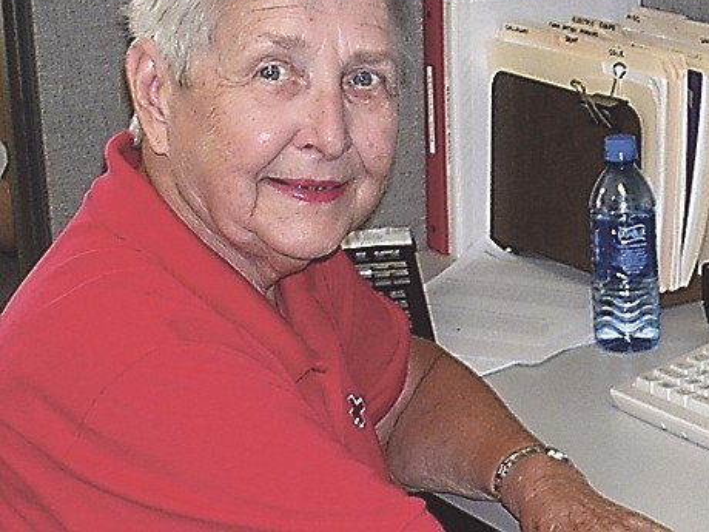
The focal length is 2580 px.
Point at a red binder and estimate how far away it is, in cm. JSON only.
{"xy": [435, 125], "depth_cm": 281.3}
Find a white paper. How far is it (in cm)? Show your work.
Location: (509, 307)
Edges: (429, 303), (589, 312)
Apparent size = sqrt((589 - 429)^2 + (312 - 303)^2) = 160 px
Physical size ≈ 16.2 cm
Depth = focal length * physical size / apparent size = 2580 * 16.2 / 160 = 261.2 cm
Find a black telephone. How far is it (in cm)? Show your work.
Location: (392, 272)
Edges: (364, 228), (433, 340)
Apparent size = sqrt((433 - 364)^2 + (340 - 228)^2) = 132 px
Physical size ≈ 13.3 cm
Depth = focal length * physical size / apparent size = 2580 * 13.3 / 132 = 260.0 cm
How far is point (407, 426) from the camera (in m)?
2.37
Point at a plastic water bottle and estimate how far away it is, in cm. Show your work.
Location: (624, 252)
Edges: (620, 134), (628, 350)
Apparent size = sqrt((628 - 620)^2 + (350 - 134)^2) = 216 px
Physical size ≈ 21.2 cm
Depth = focal length * physical size / apparent size = 2580 * 21.2 / 216 = 253.2 cm
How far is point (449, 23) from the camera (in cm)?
277.2
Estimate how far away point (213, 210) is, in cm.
208.3
